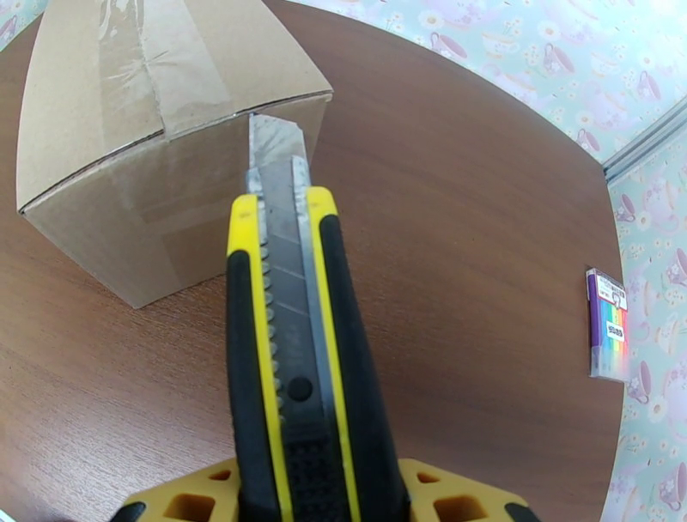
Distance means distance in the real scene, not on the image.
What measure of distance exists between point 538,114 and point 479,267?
1.180 feet

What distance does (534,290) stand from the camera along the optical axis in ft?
1.109

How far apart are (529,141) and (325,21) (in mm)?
334

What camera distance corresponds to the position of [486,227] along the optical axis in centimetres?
34.3

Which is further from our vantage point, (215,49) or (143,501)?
(215,49)

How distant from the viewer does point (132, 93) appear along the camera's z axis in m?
0.107

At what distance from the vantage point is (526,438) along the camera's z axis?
11.25 inches

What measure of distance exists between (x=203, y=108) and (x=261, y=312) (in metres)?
0.078

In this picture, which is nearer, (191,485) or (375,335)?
(191,485)

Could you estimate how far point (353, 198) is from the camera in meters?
0.310

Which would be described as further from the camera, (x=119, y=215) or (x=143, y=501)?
(x=119, y=215)

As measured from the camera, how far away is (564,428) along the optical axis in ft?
0.986

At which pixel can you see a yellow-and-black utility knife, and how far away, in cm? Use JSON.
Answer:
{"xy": [292, 344], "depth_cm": 7.6}

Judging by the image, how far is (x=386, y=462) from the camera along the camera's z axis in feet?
0.206

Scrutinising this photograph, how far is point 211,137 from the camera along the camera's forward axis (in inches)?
4.45

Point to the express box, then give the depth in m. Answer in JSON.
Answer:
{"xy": [155, 147], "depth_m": 0.104}

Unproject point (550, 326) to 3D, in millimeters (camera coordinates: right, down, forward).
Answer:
(233, 41, 330)

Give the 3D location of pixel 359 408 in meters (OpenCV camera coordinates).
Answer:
(0.005, 0.023, 0.068)

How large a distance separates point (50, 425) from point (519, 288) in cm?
44.2
